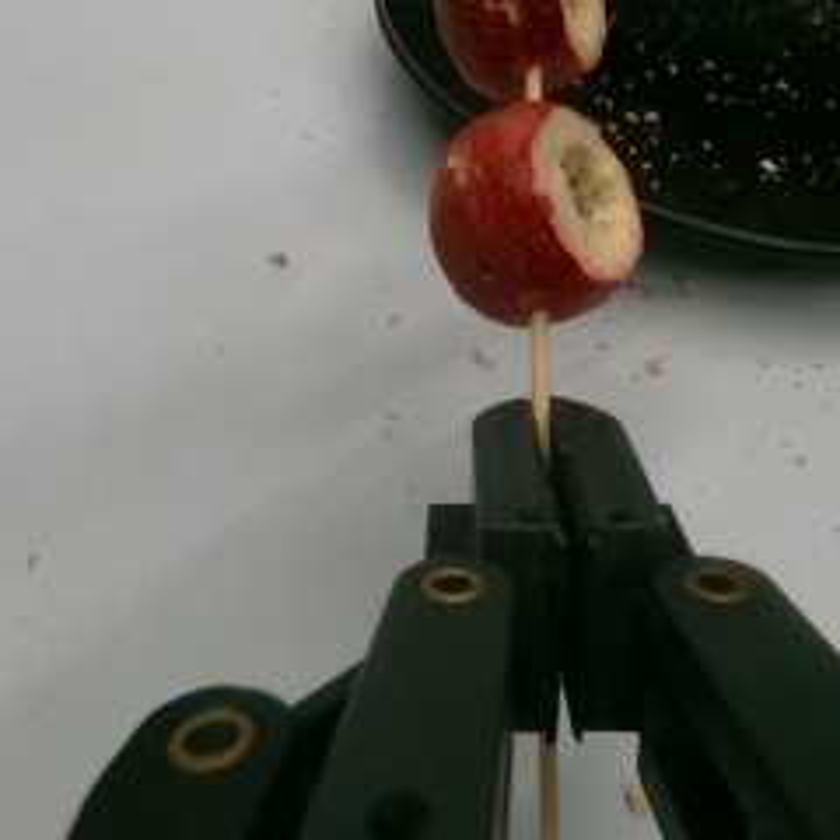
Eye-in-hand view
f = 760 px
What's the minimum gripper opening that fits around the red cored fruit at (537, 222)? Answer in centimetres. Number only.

2.4

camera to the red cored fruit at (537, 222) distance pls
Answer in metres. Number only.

0.083

